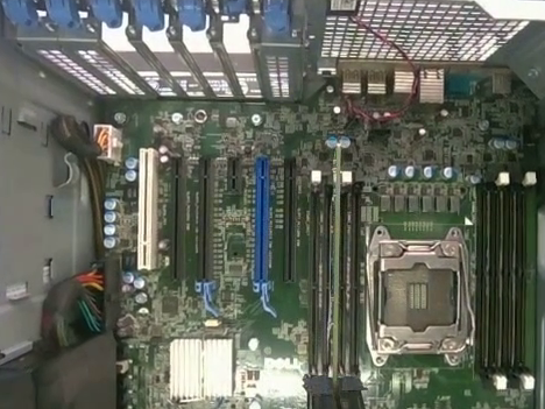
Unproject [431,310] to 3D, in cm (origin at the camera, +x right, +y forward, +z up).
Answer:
(11.7, 32.7, -7.8)

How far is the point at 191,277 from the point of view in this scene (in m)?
0.340

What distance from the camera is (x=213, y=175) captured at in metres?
0.341

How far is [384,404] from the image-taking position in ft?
1.078

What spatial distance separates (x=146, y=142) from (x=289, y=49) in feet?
0.497

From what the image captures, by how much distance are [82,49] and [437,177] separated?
0.245 meters

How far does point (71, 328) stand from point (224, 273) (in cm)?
10.4

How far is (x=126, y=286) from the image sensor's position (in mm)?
334

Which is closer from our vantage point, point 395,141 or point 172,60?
point 172,60

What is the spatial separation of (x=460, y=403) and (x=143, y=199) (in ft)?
0.906

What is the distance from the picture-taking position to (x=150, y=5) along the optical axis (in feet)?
0.728

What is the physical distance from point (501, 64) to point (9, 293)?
32.8 cm

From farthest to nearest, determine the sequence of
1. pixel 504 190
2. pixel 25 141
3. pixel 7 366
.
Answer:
pixel 504 190 > pixel 25 141 > pixel 7 366

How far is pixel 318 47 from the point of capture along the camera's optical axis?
28.8 centimetres

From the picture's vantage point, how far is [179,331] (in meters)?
0.338

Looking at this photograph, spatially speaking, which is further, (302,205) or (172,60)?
(302,205)

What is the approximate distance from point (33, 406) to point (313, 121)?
0.245 meters

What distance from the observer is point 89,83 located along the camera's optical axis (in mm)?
312

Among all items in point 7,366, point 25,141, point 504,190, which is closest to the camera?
point 7,366

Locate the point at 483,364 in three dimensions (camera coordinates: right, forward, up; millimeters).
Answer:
(157, 324, -119)

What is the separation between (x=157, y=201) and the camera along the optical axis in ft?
1.125

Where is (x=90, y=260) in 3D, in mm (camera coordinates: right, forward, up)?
(-130, 338, -40)
